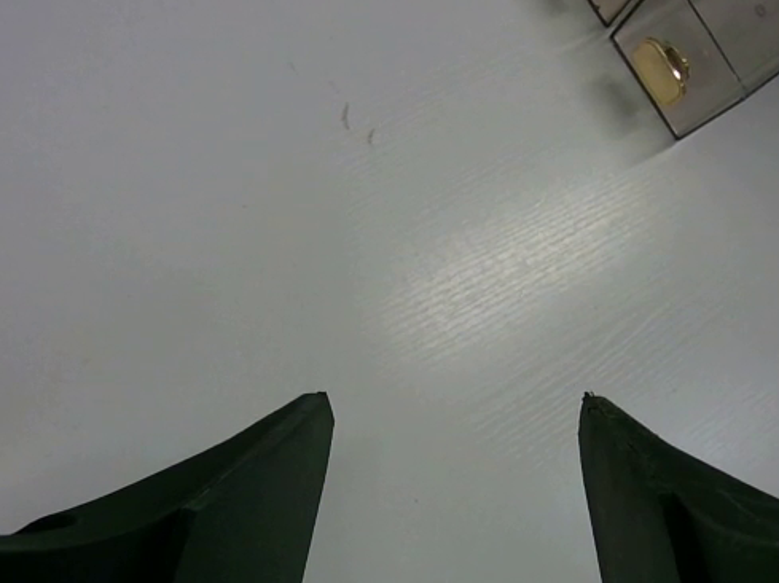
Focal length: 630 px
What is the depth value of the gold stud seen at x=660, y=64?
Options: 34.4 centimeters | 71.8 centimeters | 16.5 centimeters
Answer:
34.4 centimeters
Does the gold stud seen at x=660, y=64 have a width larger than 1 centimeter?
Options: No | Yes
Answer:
Yes
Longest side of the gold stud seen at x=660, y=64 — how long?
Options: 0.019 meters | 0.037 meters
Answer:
0.037 meters
